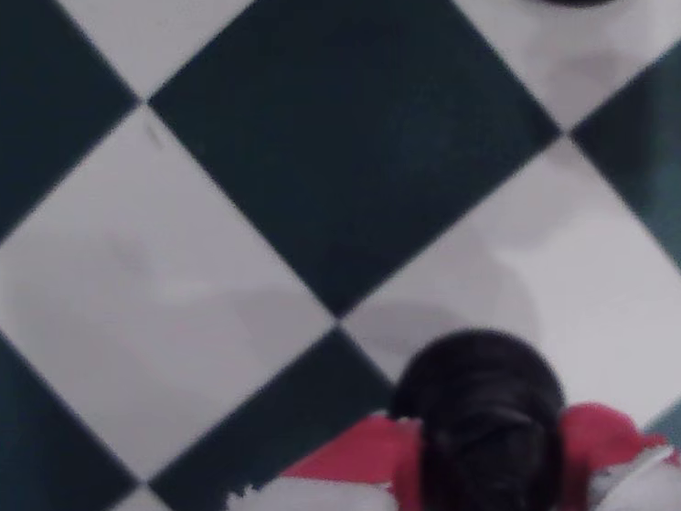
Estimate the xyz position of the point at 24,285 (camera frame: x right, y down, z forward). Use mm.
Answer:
(-43, 4, 147)

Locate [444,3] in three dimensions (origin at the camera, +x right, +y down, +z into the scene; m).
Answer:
(0.012, -0.030, 0.133)

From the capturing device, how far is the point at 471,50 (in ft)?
0.440

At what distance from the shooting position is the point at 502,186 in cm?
13.8

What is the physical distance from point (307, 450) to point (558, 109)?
0.055 metres

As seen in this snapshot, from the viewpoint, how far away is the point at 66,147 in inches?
5.57

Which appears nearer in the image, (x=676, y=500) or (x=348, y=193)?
(x=676, y=500)

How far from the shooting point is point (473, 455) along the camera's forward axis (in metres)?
0.113

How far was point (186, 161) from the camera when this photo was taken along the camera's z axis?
141 mm

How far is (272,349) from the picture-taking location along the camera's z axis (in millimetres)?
145

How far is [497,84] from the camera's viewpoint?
0.135m

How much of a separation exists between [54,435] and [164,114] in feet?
0.159

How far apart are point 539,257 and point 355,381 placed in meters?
0.029

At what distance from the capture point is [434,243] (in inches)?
5.52

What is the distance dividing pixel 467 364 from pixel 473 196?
0.079 feet

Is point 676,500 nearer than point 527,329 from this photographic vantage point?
Yes

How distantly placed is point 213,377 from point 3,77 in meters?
0.048

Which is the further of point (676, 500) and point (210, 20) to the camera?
point (210, 20)

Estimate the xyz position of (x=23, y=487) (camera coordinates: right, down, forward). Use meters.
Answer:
(-0.047, 0.034, 0.155)

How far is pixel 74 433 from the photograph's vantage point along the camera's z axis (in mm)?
151
